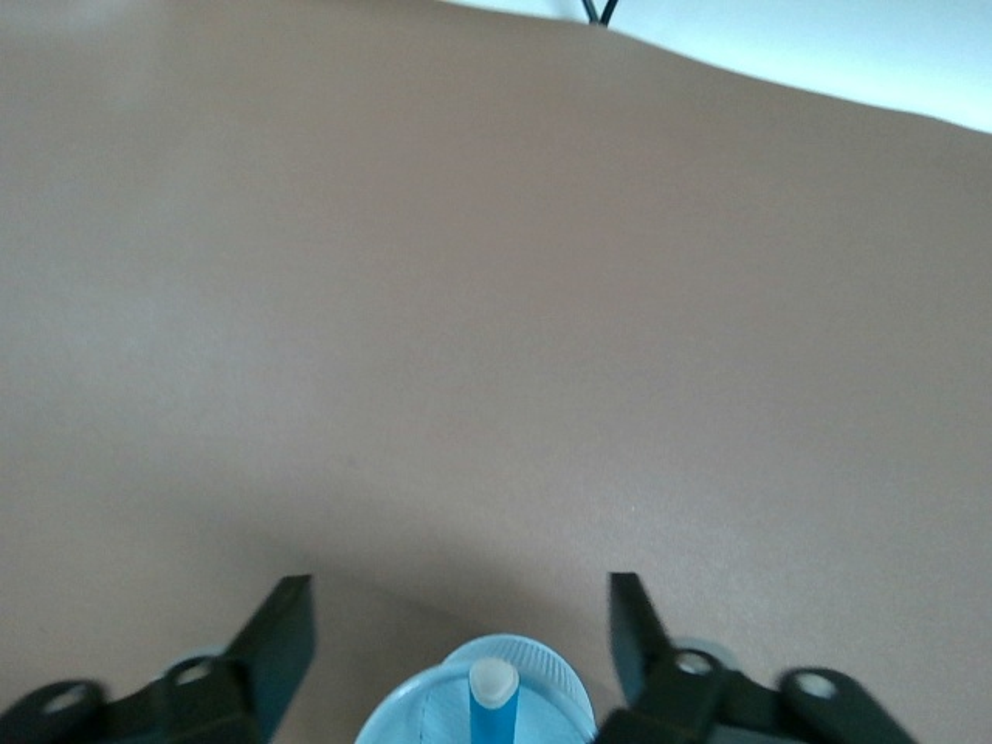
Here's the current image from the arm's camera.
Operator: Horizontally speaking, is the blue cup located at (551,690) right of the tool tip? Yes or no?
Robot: yes
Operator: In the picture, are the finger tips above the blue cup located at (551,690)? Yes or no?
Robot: Yes.
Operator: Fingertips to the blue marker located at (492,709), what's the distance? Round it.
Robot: It's 4 centimeters.
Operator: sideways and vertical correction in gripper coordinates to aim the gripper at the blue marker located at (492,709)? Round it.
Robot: It's 1 centimeter to the right and 4 centimeters down.
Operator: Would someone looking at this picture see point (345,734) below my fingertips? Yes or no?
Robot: Yes.
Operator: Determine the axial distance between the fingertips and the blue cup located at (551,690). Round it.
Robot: Something like 4 centimeters.
